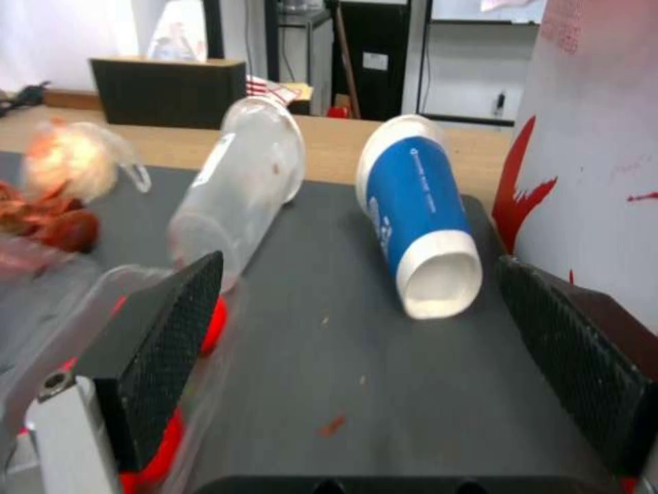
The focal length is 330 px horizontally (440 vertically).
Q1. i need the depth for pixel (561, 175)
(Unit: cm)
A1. It's roughly 21 cm from the lens.

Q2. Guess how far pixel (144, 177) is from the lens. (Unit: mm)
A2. I'd say 382 mm.

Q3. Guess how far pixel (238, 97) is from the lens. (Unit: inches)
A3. The depth is 23 in.

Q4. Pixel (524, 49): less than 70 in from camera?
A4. No.

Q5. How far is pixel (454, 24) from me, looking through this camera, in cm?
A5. Approximately 236 cm.

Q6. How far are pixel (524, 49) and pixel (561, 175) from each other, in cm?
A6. approx 269 cm

